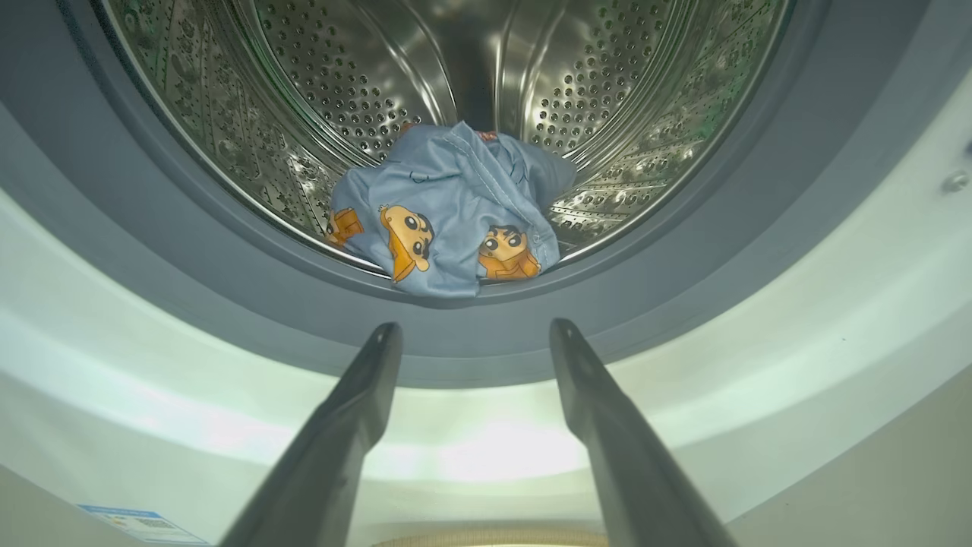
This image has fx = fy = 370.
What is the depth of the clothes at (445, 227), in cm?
22.1
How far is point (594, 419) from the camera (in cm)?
7.1
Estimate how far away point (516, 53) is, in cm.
36.0
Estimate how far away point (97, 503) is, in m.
0.246
